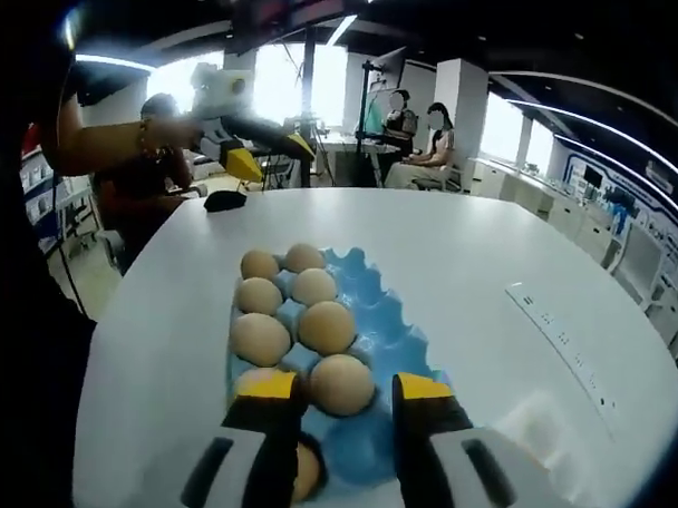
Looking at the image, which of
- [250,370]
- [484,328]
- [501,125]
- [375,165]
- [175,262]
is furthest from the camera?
[501,125]

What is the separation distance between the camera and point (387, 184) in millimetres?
2070

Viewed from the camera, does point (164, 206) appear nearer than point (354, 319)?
No

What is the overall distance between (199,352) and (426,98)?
16.302 feet

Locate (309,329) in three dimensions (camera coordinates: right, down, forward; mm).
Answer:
(-20, 51, 154)

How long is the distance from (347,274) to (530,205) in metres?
3.77

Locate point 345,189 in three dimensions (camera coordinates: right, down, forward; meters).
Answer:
(0.015, -0.169, 0.603)

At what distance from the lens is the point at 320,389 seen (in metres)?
0.12

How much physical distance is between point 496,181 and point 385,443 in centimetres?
317.5

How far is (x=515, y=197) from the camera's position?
2460 mm

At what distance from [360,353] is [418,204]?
0.48 meters

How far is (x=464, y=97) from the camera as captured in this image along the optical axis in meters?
2.96

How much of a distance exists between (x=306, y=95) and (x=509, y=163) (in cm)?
599.1

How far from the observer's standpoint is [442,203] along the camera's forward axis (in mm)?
591

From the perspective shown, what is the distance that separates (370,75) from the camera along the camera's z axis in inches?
58.54

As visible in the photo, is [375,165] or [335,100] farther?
[335,100]

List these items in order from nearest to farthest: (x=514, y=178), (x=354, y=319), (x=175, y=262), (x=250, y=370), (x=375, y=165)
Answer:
(x=250, y=370), (x=354, y=319), (x=175, y=262), (x=375, y=165), (x=514, y=178)

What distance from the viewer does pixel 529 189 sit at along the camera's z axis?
8.037 ft

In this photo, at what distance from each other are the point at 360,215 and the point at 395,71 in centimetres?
142.3

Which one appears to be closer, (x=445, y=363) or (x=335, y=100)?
(x=445, y=363)

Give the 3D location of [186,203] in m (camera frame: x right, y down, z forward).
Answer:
(-0.395, -0.136, 0.508)

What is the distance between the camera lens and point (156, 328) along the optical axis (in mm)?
188

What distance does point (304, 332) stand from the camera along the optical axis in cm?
15.5
